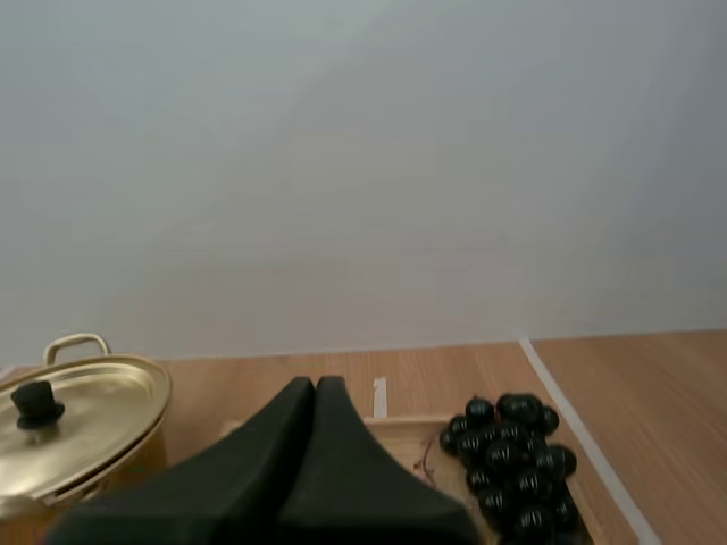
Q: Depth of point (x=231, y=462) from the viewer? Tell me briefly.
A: About 67 mm from the camera.
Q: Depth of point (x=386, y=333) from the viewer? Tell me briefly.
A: About 506 mm from the camera.
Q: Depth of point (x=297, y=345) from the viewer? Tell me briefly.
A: About 516 mm from the camera.
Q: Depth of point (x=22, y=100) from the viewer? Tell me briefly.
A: About 416 mm from the camera.
